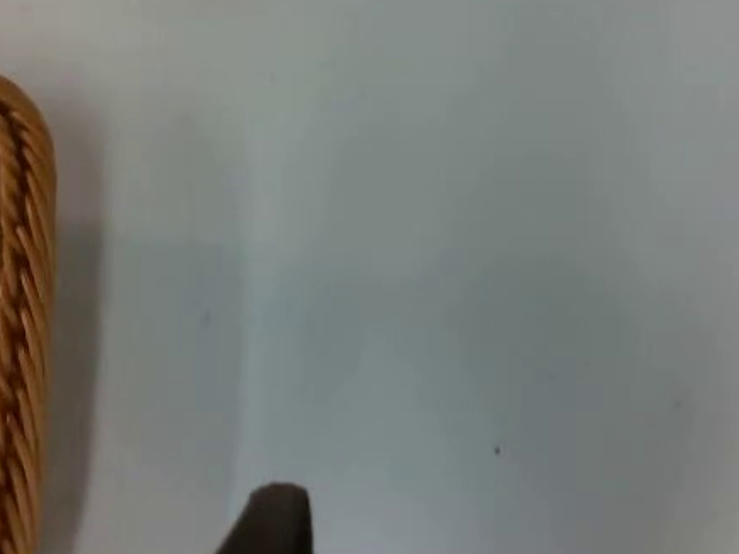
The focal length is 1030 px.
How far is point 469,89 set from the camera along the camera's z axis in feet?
1.272

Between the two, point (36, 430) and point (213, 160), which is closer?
point (36, 430)

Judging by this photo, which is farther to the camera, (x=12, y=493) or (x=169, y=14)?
(x=169, y=14)

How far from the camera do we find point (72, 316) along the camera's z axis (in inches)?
14.64

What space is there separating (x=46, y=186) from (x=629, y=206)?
0.200m

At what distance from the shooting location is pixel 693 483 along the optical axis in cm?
34.8

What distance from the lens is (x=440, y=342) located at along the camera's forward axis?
364mm

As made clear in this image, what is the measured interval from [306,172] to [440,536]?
138 mm

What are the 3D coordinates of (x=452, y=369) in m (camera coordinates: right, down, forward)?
(0.029, 0.032, 0.361)

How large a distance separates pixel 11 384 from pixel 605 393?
0.194 metres

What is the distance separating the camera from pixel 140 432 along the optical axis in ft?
1.183

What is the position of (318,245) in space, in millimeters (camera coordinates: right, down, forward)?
(-18, -11, 375)

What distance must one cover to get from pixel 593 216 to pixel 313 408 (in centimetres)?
12.1

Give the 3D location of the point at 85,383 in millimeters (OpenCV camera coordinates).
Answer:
(-100, 38, 366)

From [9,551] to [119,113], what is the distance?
6.70 inches

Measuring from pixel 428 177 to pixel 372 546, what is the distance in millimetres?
132

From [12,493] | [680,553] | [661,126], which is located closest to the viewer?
[12,493]

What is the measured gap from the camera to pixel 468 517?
0.349 meters

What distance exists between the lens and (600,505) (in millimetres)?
348

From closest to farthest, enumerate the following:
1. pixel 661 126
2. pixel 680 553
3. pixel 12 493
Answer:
pixel 12 493
pixel 680 553
pixel 661 126

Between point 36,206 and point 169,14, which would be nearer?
point 36,206

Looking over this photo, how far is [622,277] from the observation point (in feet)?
1.204

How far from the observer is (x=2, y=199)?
315 millimetres
